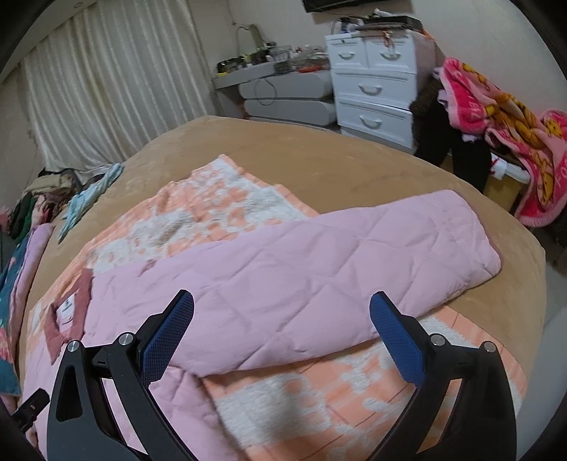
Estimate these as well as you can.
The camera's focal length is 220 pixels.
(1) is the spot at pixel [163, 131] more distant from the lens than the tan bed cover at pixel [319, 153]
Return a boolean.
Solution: True
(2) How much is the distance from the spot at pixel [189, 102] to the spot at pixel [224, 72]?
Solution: 0.55 m
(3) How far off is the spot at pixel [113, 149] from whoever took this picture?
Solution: 1.77 m
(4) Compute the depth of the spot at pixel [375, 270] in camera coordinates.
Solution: 0.19 m
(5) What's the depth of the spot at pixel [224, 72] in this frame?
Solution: 2.00 m
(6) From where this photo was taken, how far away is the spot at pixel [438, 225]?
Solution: 0.21 m
